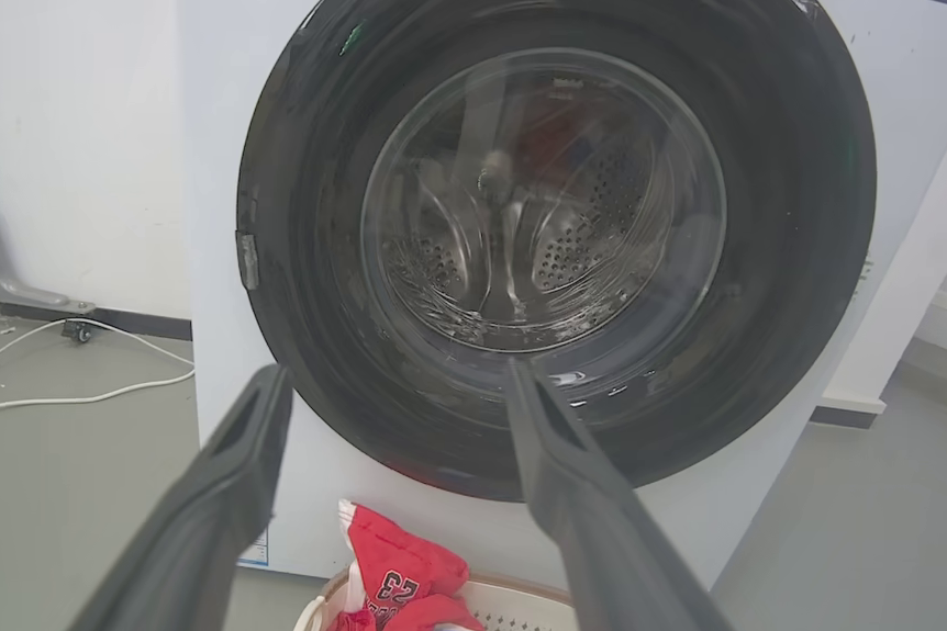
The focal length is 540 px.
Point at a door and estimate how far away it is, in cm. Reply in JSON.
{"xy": [318, 181], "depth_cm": 42.6}
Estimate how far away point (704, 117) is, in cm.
39.4
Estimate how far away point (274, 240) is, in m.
0.44
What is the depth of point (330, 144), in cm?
41.3
